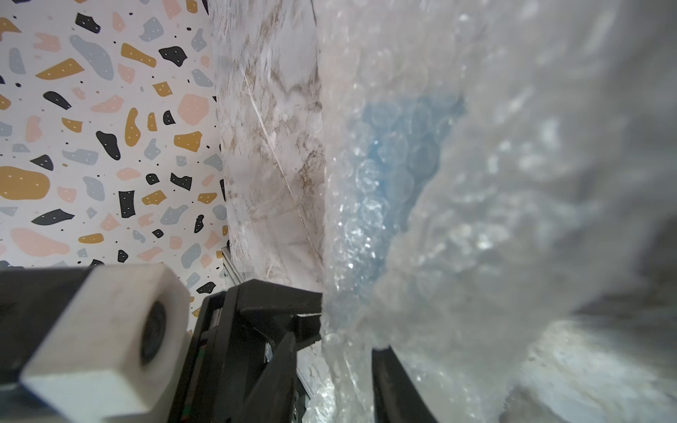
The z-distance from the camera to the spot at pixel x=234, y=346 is 12.2 cm.
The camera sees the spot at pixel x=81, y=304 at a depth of 6.0 cm.
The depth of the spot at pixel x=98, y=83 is 41.3 cm.
